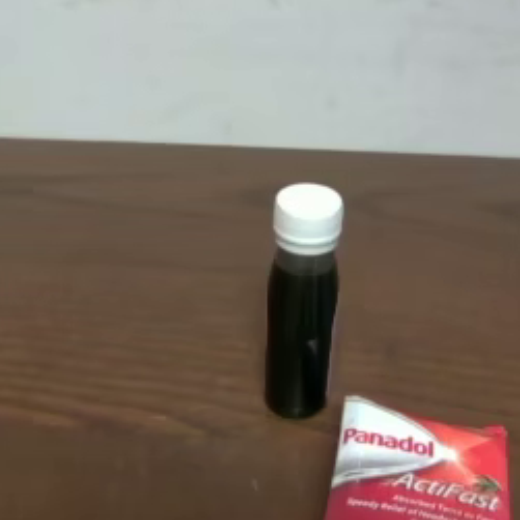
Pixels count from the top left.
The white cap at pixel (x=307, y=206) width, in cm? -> I'd estimate 2.8 cm.
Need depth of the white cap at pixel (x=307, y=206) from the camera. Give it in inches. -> Depth: 11.3 in.
